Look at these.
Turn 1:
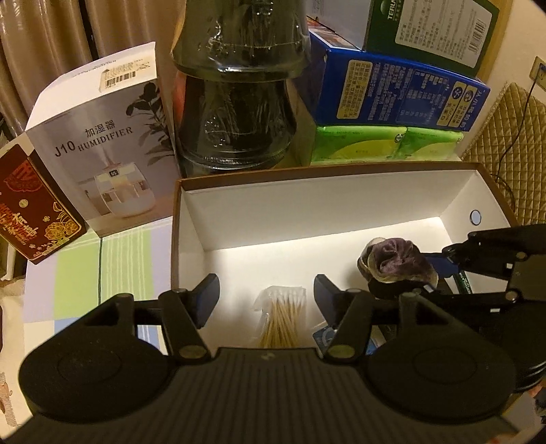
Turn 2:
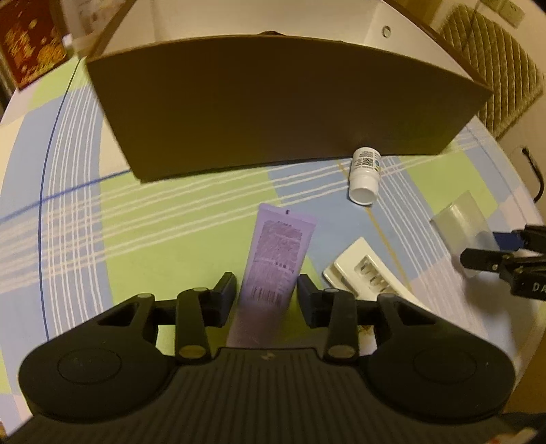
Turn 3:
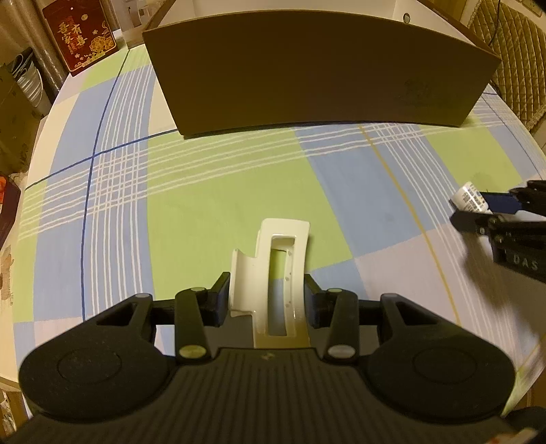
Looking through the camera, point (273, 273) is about 16.9 cm away.
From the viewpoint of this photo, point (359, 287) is 16.7 cm away.
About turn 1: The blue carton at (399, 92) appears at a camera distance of 23.6 cm.
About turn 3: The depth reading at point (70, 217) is 19.7 cm.
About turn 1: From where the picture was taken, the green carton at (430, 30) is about 17.3 cm away.
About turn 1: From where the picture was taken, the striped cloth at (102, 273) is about 25.1 cm away.
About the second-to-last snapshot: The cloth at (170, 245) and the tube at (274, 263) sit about 7.8 cm from each other.
